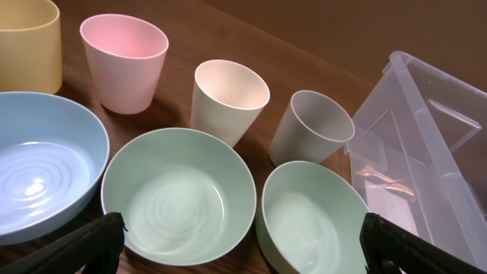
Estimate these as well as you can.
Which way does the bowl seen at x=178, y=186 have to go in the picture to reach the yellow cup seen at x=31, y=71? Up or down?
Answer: Up.
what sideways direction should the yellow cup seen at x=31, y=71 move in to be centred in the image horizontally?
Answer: Right.
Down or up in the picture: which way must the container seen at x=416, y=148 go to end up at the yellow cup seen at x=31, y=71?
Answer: Up.
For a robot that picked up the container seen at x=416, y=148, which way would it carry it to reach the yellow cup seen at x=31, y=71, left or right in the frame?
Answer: Left.
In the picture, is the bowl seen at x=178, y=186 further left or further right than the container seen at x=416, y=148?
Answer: Left.
